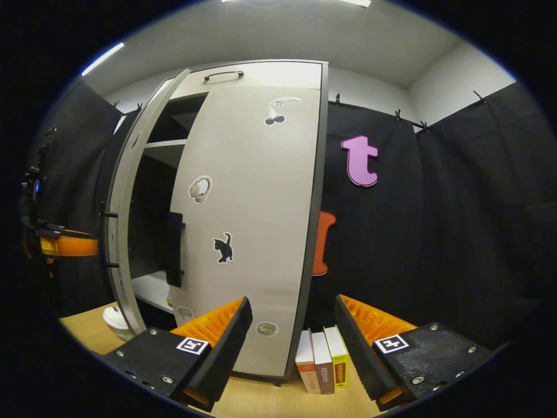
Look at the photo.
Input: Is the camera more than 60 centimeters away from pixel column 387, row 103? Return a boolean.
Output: True
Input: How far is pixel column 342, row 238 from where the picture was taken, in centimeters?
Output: 62.7 centimeters.
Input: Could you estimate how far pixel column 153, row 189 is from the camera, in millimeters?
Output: 516 millimeters.
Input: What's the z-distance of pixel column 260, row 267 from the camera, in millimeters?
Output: 278 millimeters.
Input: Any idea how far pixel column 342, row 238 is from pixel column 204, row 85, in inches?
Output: 28.1 inches.
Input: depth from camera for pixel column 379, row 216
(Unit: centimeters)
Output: 63.1 centimeters.
